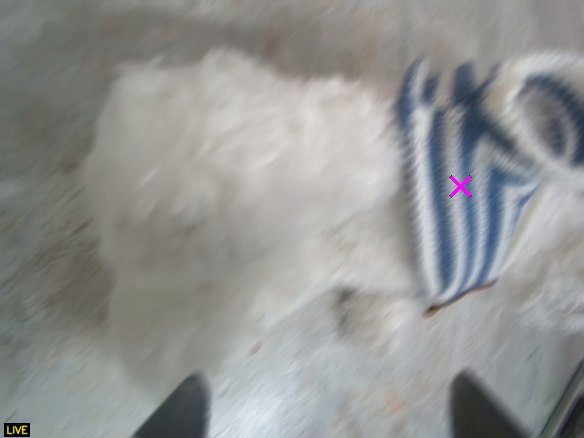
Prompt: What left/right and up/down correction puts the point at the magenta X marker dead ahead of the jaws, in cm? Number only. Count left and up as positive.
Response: -5.6, 2.1

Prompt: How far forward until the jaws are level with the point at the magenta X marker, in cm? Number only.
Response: 6.9

